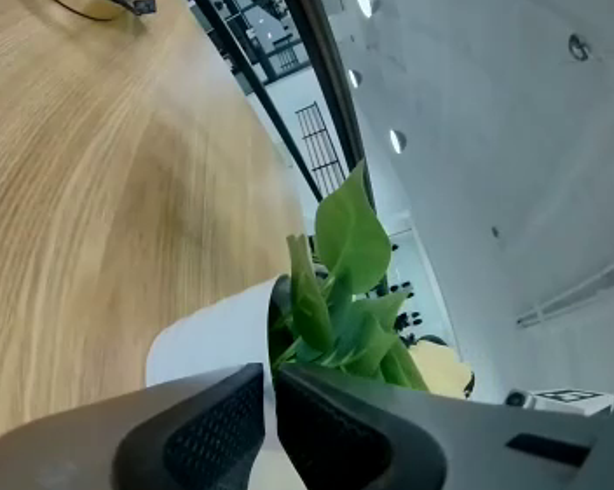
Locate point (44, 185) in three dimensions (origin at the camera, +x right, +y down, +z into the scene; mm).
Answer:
(-145, -33, 102)

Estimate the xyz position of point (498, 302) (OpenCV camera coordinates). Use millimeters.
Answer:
(3502, 1050, 4379)

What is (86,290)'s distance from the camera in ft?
0.38

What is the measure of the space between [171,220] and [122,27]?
22.7cm

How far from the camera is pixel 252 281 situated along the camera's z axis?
1.109 feet

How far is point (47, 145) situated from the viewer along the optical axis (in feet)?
0.35

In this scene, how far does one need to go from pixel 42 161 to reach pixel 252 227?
296 mm

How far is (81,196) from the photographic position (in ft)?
0.41

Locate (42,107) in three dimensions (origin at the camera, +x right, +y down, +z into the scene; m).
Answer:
(-0.161, -0.087, 0.102)

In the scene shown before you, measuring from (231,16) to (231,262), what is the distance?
8.27 m

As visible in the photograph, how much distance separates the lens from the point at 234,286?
0.949 ft

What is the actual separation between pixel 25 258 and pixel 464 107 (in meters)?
5.26

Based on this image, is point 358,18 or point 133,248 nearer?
point 133,248

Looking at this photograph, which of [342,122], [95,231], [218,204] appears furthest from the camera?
[342,122]

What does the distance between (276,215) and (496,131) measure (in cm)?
448.2

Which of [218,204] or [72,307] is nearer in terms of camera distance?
[72,307]

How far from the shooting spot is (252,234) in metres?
0.38

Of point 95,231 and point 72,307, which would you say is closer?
point 72,307

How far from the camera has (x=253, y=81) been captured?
65.8 centimetres

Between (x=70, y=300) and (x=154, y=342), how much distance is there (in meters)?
0.06

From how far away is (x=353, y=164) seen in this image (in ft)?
3.34

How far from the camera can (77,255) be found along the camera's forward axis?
0.382 ft

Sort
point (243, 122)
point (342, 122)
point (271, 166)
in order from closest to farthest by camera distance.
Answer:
point (243, 122) < point (271, 166) < point (342, 122)
